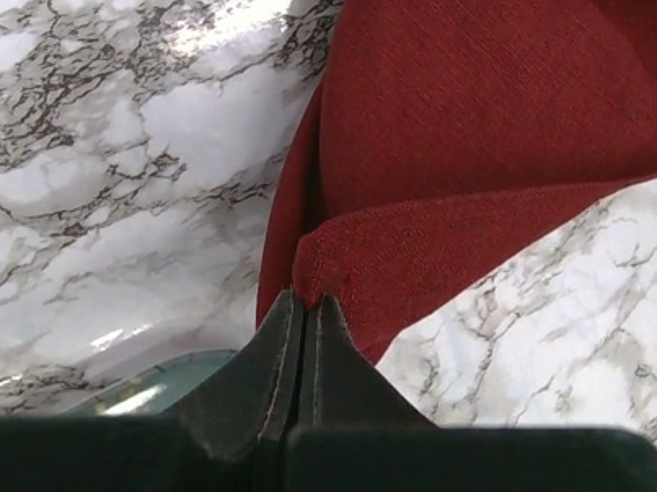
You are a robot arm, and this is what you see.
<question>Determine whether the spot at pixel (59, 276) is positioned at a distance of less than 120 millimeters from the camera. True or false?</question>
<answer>False.</answer>
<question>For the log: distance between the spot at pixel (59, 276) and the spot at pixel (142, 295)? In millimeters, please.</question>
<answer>Measured in 3D, the distance from the spot at pixel (59, 276) to the spot at pixel (142, 295) is 31 millimeters.</answer>
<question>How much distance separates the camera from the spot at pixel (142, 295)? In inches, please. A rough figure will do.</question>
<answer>From the viewpoint of this photo, the spot at pixel (142, 295) is 10 inches away.</answer>
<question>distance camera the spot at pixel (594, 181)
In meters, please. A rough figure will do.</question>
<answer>Looking through the camera, the spot at pixel (594, 181) is about 0.25 meters away.</answer>
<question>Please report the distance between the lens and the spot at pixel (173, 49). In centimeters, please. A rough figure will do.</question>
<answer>The spot at pixel (173, 49) is at a depth of 24 centimeters.</answer>
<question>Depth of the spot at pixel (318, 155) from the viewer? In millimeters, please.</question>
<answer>The estimated depth of the spot at pixel (318, 155) from the camera is 245 millimeters.</answer>
